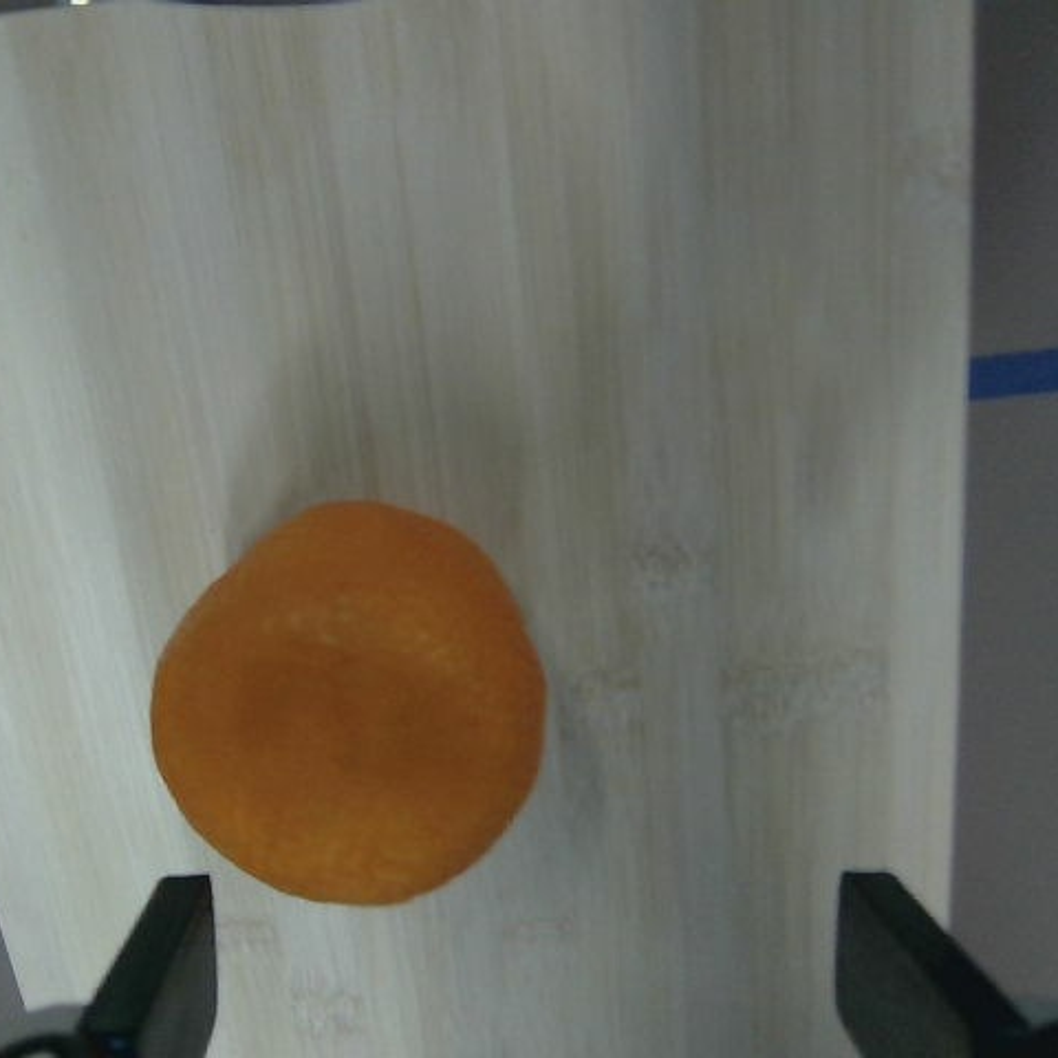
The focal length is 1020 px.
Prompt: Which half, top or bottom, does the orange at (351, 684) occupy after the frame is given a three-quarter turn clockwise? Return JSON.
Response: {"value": "bottom"}

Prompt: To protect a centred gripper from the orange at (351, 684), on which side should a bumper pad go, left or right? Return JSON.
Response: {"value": "left"}

